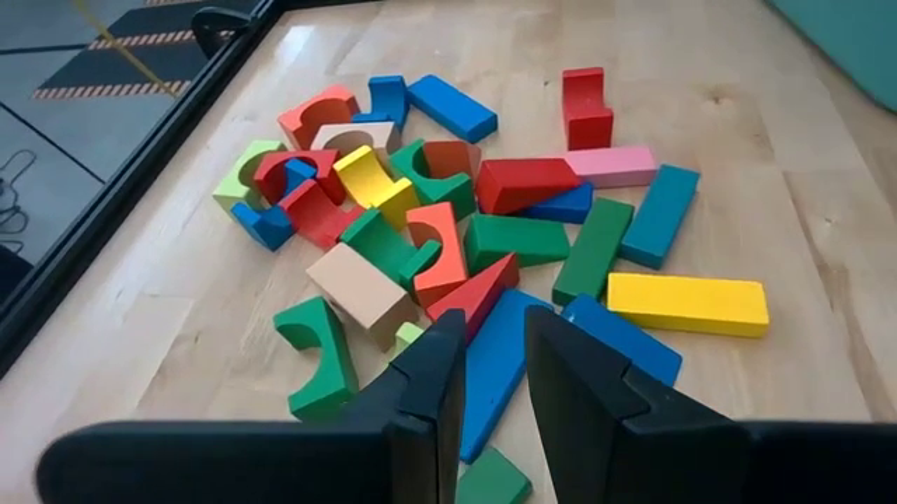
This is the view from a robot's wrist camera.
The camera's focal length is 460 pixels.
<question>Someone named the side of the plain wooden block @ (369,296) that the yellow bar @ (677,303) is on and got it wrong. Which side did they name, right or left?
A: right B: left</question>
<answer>B</answer>
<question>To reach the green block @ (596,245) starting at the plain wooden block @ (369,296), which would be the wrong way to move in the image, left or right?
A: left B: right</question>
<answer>A</answer>
